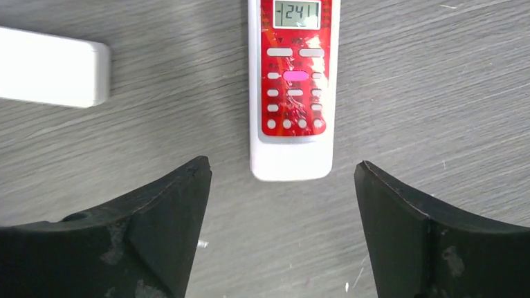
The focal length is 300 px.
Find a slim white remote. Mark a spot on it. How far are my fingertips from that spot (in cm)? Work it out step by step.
Where the fingertips would meet: pixel (282, 166), depth ~ 14.9 cm
Slim white remote: pixel (48, 75), depth ~ 15.5 cm
Ahead = object depth - fingertip depth = 15.5 - 14.9 = 0.6 cm
Right of the fingertips ~ -12.3 cm
Down from the fingertips ~ -4.7 cm
Straight-line distance = sqrt(ahead**2 + right**2 + down**2) = sqrt(0.6**2 + (-12.3)**2 + (-4.7)**2) = 13.2 cm
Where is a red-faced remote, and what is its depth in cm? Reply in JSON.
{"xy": [292, 70], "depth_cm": 17.6}
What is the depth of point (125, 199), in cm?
9.1
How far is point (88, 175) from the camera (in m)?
0.191
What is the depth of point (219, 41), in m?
0.184
